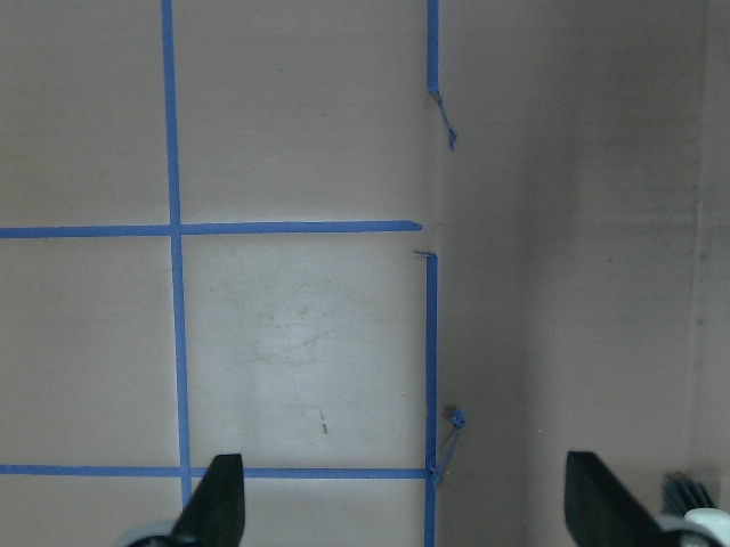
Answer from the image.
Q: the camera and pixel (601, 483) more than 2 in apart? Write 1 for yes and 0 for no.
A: 1
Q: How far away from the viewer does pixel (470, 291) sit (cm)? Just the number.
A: 49.2
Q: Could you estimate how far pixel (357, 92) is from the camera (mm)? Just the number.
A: 480
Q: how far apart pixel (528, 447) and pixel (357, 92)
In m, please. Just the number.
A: 0.368
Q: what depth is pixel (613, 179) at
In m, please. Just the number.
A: 0.476
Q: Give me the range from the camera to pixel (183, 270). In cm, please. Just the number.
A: 50.4
